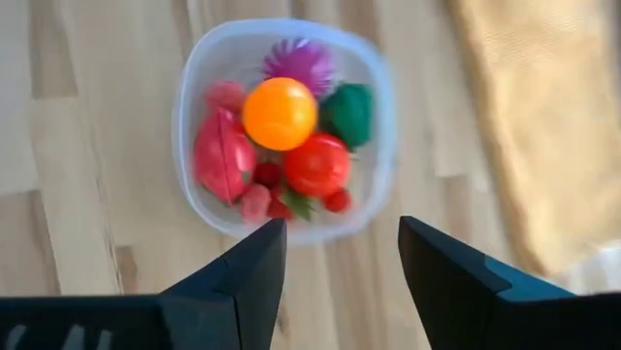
Query: Check the distance from my fingertips to the tupperware at 185,117.
Result: ~21.8 centimetres.
